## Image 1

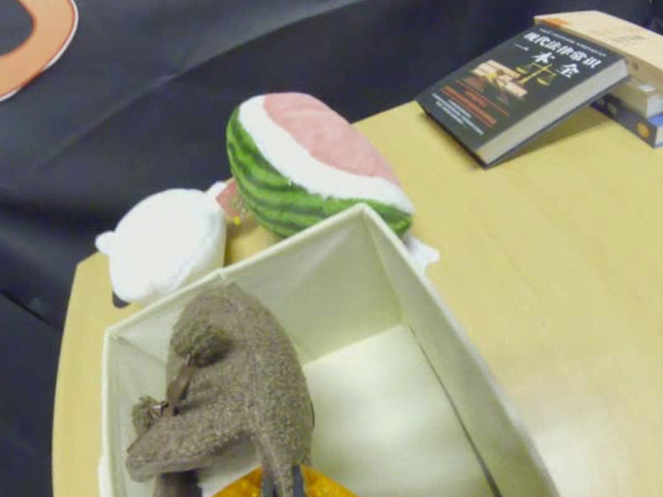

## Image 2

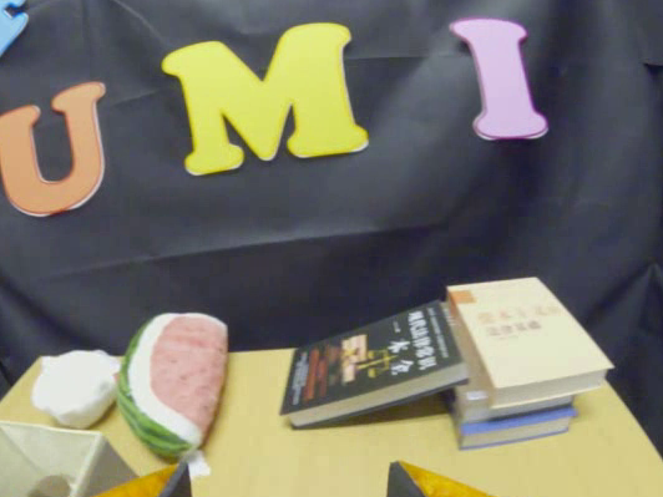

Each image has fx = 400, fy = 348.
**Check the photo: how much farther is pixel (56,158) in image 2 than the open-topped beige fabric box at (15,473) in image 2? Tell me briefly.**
The gap is 402 mm.

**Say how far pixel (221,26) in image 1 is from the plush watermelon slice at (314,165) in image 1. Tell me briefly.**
Roughly 415 mm.

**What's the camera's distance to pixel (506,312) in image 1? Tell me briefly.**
324 mm from the camera.

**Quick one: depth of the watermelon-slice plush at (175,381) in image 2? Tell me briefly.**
About 493 mm.

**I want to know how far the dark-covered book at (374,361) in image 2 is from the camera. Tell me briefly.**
529 mm or so.

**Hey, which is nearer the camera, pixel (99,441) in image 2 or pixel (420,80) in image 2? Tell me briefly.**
Pixel (99,441) in image 2 is the nearer one.

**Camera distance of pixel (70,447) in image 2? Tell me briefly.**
It's 316 mm away.

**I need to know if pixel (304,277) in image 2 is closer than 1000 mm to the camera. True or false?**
True

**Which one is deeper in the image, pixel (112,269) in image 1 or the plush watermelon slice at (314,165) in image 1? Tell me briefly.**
Pixel (112,269) in image 1 lies farther out.

